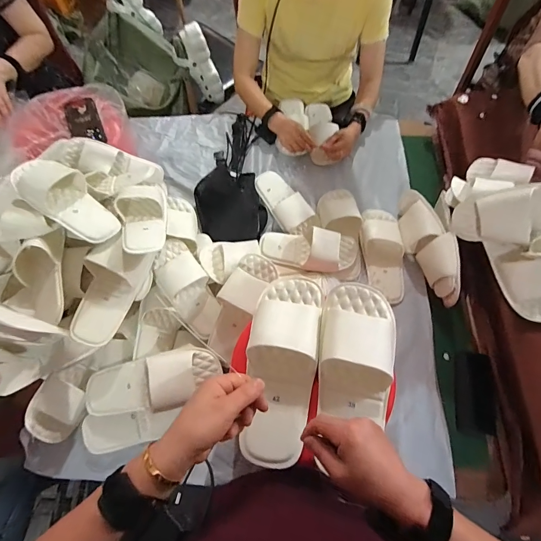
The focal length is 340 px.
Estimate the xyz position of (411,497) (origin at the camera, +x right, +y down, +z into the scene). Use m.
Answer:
(0.142, 0.228, 0.338)

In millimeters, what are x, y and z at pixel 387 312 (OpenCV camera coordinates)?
(182, 66, 524)

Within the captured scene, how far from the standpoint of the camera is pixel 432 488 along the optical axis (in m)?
0.355

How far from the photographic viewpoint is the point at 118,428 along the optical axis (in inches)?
27.68

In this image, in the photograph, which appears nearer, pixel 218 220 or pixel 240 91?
pixel 218 220

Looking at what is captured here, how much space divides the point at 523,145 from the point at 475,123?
0.125 meters

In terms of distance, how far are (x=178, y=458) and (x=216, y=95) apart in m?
1.303

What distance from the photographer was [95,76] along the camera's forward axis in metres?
1.367

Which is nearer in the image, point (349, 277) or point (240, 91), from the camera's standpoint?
point (349, 277)

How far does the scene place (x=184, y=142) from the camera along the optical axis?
3.285 feet

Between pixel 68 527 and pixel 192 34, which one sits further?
pixel 192 34

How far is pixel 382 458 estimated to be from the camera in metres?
0.353

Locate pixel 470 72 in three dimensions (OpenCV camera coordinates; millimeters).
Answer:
(772, -762, 1295)

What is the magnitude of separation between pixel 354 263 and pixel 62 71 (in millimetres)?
1316

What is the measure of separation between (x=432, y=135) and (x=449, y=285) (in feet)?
1.681

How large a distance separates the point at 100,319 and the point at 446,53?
245.2 cm

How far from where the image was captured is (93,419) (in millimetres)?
690

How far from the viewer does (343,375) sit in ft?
1.612

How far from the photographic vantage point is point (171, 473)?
333 millimetres

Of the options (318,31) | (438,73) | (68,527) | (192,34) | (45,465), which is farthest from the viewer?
(438,73)

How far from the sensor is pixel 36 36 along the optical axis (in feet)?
3.517

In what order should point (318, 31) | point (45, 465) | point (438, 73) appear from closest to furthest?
point (45, 465), point (318, 31), point (438, 73)

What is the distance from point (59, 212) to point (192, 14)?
216.1 centimetres
